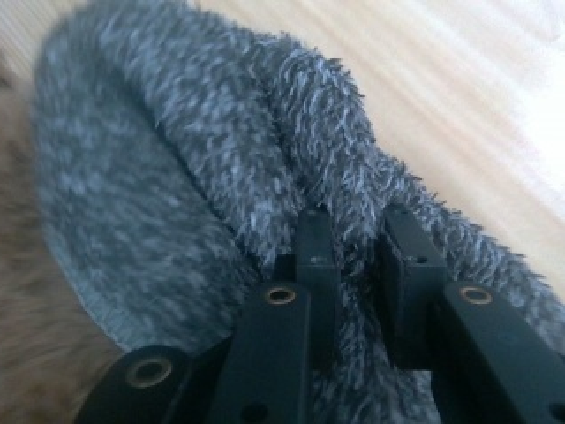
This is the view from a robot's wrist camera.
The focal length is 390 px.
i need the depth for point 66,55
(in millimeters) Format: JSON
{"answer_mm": 164}
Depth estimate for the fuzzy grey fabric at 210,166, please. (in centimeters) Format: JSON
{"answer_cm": 13}
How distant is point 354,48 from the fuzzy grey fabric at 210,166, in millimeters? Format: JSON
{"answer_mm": 161}
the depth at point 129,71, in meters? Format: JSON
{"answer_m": 0.15}
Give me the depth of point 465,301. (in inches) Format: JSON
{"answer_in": 3}
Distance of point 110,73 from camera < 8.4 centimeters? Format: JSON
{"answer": false}
